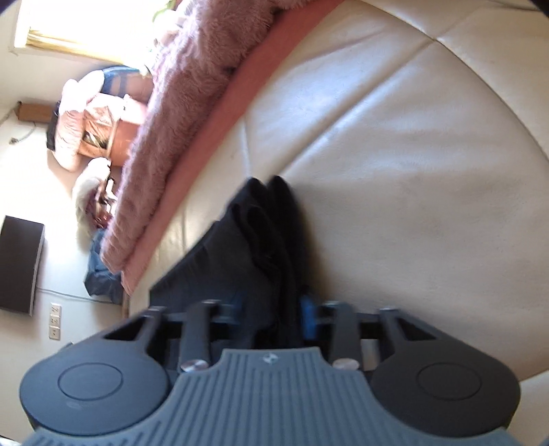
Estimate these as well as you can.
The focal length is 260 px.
I'd like to know how much farther the surface at (310,22) is than the surface at (382,196) from where the camera is. Measure in inches.
2.6 in

Please report the distance between the lens and the surface at (194,343). Measure in inches.
2.6 in

Can you tell how far the surface at (390,222) is from the camera in inches?
4.8 in

